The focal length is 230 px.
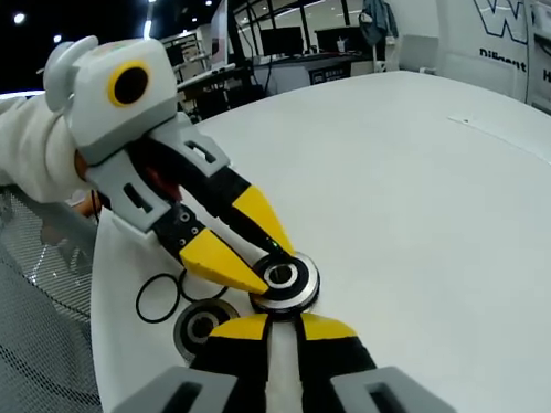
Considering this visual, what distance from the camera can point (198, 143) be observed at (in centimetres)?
14.8

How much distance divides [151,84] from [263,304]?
0.142 metres

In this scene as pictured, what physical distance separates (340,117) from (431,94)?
33.0 centimetres

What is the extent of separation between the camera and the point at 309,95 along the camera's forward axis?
0.555 m

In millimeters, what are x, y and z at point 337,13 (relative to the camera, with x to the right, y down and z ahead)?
(971, -3047, 2665)

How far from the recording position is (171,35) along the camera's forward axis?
3.924 m

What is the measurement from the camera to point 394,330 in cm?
10.3

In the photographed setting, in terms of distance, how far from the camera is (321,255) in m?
0.157

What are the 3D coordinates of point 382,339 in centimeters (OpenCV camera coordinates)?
(5.7, 7.1, 10.1)

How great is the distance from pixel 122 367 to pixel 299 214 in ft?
0.610

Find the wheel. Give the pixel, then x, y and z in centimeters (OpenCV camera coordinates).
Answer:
(286, 277), at (0.6, 4.0, 12.8)

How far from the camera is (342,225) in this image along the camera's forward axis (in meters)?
0.175

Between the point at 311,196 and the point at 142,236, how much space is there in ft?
0.488

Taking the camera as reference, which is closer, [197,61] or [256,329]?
[256,329]

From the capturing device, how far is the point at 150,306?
14.6 centimetres

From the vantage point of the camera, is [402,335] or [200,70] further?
[200,70]

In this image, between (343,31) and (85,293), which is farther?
(343,31)

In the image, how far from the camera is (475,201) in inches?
6.18
